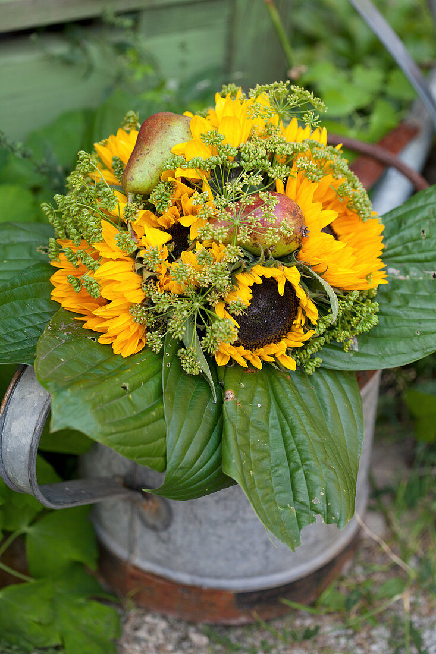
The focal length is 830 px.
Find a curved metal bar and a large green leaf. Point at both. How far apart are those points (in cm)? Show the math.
Curved metal bar: at (379, 157), depth ≈ 92.6 cm
Large green leaf: at (399, 294), depth ≈ 73.6 cm
Gap in the image plane ≈ 16.1 cm
Depth gap = 92.6 - 73.6 = 19.0 cm
Total distance = √(gap in the image plane² + depth gap²) = √(16.1² + 19.0²) = 24.9 cm
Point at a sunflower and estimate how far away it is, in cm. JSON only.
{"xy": [336, 234], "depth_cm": 68.9}
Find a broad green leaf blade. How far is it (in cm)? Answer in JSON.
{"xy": [293, 445], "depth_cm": 64.7}
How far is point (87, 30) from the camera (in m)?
1.04
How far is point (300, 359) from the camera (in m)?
0.68
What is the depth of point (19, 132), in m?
1.02
